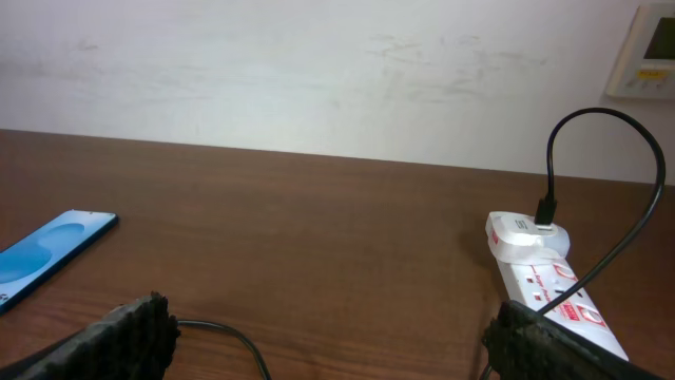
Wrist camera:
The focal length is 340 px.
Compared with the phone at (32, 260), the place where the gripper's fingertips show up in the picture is lower.
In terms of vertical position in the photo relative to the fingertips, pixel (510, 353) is further down.
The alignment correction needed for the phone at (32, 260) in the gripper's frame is 32 centimetres left and 14 centimetres down.
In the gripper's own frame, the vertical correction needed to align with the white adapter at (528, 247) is 12 centimetres down.
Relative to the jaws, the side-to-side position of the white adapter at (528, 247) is 19 centimetres right.
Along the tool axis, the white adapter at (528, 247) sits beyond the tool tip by 21 centimetres.
